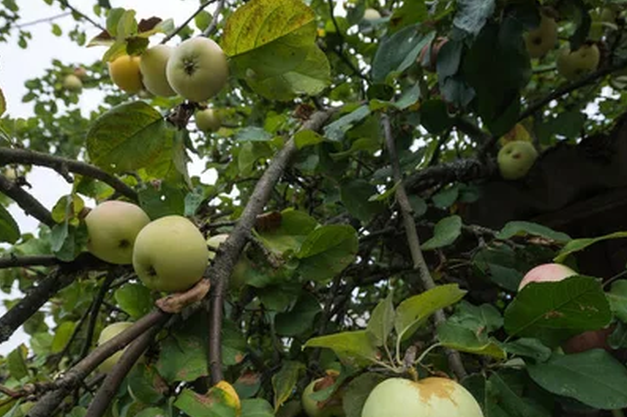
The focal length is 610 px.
Q1. depth of the tree branch at (221, 283)
(in centimetres) Reply in plain English.
A1. Approximately 48 cm.

Q2. How much distance separates the camera from the apple cluster at (177, 75), in centimetres? Reply in plain English.
A2. 53 cm or so.

Q3. Is the point at (545, 343) less than 63 cm out from the lens?
A3. Yep

Q4. Could you figure out which of the point at (517, 60) and the point at (561, 299) is farther away? Reply in plain English.
A4. Probably the point at (517, 60).

Q5. Depth to the point at (232, 51), please. (in centimetres) Reply in plain English.
A5. Estimated at 53 cm.

